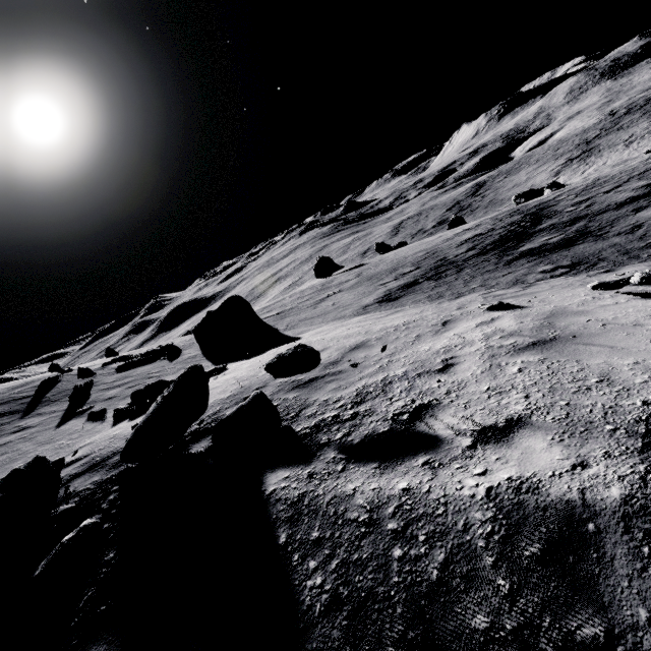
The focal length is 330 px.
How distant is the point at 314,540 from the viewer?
2.89m

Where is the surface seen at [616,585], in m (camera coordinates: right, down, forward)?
(1.67, 1.49, 1.86)

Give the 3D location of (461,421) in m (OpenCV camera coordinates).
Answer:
(1.50, 1.06, 3.61)

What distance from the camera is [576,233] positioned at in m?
14.0

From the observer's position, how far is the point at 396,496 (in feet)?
9.39

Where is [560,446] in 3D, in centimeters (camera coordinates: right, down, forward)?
(200, 102, 276)

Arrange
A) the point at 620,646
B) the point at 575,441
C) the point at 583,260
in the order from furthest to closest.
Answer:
the point at 583,260 → the point at 575,441 → the point at 620,646

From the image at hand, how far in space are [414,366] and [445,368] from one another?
25.7 inches

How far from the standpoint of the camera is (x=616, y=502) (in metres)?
2.12

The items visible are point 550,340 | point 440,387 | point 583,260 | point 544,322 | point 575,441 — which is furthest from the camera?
point 583,260

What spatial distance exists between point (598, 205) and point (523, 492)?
19.5 meters

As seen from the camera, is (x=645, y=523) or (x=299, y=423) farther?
(x=299, y=423)

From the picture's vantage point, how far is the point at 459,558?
2.29m

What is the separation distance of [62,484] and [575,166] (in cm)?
6869

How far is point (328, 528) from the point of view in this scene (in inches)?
115

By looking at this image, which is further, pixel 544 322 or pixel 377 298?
pixel 377 298

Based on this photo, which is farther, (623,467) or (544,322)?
(544,322)

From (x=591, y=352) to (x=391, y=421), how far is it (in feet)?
9.31

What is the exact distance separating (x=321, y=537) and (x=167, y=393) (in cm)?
448

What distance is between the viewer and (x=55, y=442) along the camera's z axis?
28.8ft

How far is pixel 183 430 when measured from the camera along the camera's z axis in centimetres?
550

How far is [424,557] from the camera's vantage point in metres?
2.39

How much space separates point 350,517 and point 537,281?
35.3 feet
